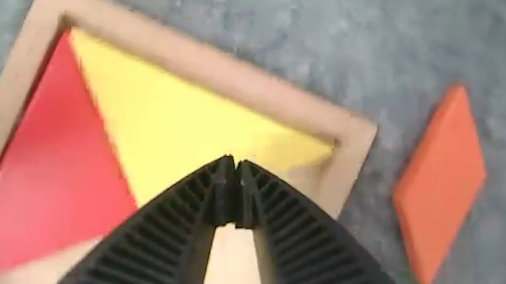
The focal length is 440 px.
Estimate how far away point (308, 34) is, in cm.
16.1
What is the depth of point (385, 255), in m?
0.17
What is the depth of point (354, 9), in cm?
16.2
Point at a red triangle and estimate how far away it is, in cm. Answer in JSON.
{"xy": [45, 161], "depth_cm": 15.1}
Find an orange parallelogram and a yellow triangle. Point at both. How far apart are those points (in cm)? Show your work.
Orange parallelogram: pixel (439, 183), depth ≈ 15.7 cm
Yellow triangle: pixel (190, 132), depth ≈ 15.3 cm
Difference across the image ≈ 9.1 cm
Depth difference = 15.7 − 15.3 = 0.4 cm
Total distance = √(difference across the image² + depth difference²) = √(9.1² + 0.4²) = 9.1 cm
